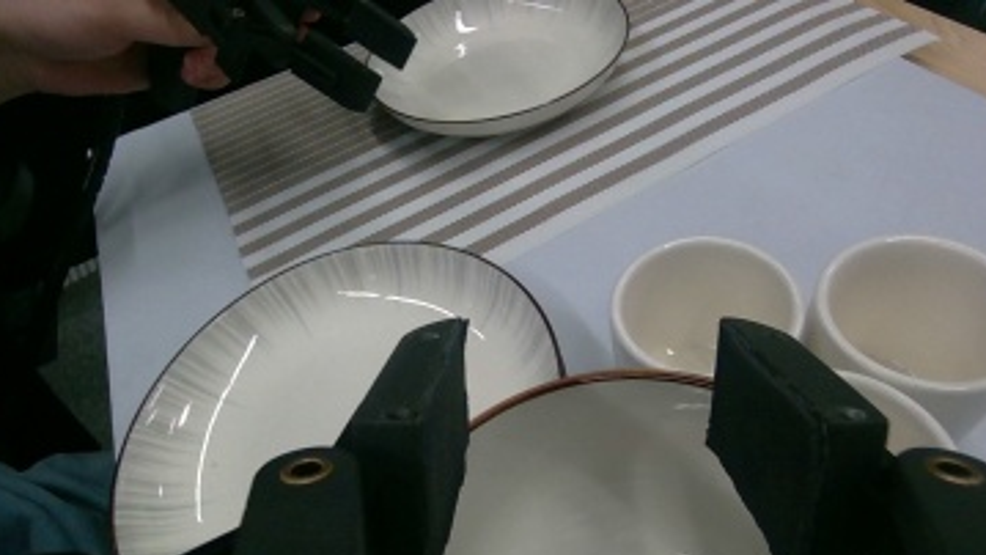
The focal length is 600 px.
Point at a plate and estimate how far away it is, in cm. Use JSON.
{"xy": [262, 386], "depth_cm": 27.9}
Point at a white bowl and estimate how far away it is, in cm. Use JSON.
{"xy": [512, 59], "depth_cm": 43.4}
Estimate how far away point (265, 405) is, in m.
0.276
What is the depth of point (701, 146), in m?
0.350
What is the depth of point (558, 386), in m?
0.122
